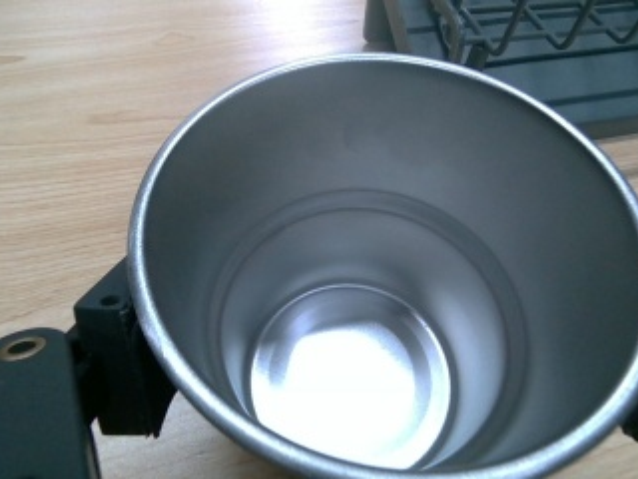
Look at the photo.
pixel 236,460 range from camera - 0.126 m
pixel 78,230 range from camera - 0.168 m
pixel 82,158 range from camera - 0.188 m
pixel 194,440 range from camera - 0.128 m
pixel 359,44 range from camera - 0.239 m
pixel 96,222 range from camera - 0.170 m
